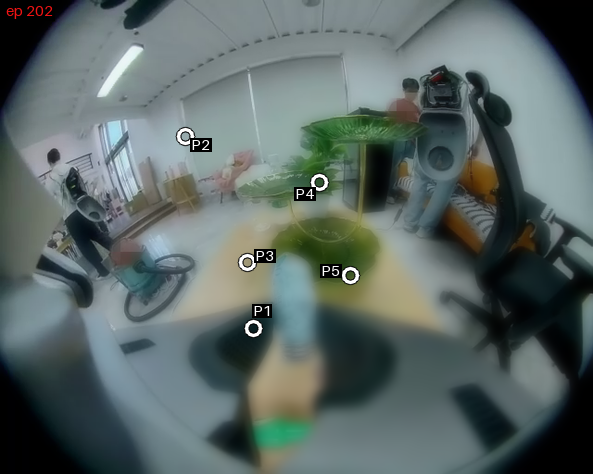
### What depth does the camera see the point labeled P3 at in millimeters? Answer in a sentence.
The depth is 343 millimetres.

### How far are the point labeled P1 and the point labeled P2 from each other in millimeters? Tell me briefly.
Roughly 4175 millimetres.

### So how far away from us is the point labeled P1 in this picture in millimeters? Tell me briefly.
80 millimetres from the camera.

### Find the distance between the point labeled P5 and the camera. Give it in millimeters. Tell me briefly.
Maybe 231 millimetres.

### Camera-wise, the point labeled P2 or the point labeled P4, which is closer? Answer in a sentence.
It's the point labeled P4.

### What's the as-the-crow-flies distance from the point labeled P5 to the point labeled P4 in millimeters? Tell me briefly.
Around 175 millimetres, point to point.

